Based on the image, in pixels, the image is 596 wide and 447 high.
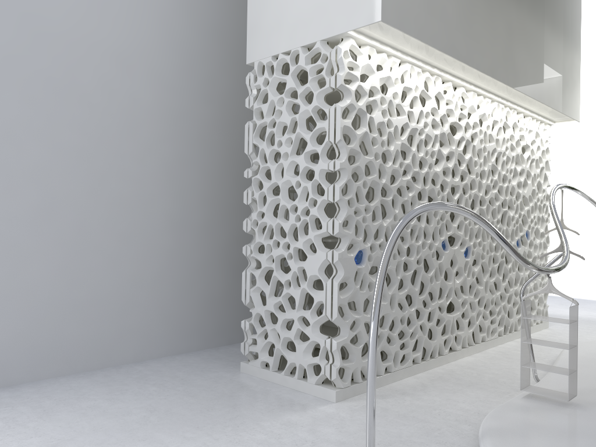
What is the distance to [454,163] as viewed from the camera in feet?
18.9

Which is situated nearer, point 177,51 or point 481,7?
point 481,7

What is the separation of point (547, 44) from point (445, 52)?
2.77 metres

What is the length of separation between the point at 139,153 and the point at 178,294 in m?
1.62

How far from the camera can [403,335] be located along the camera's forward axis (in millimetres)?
5212

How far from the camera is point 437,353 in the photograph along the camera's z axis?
5.52m

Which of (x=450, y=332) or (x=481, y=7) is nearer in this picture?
(x=481, y=7)

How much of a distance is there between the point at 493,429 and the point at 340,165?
228 centimetres

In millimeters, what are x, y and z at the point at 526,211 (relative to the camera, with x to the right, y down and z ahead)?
(3215, -168, 7264)

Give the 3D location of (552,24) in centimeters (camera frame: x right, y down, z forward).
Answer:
(337, -263, 682)

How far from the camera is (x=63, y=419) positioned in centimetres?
385

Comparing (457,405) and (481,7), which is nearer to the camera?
(457,405)

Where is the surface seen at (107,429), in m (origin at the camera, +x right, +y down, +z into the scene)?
(-1.36, 1.47, 3.69)

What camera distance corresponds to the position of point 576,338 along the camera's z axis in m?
3.98

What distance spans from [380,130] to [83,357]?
3654 millimetres

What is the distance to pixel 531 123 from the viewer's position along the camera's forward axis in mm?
7383

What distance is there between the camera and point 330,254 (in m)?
4.40

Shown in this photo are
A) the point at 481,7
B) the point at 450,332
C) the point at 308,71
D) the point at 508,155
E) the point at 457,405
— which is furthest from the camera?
the point at 508,155

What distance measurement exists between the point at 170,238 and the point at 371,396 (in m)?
3.27

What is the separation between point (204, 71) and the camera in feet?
20.0

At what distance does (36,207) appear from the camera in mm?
4768

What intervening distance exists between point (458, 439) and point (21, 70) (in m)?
4.76

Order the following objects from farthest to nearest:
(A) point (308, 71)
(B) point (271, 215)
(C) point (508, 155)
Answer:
1. (C) point (508, 155)
2. (B) point (271, 215)
3. (A) point (308, 71)
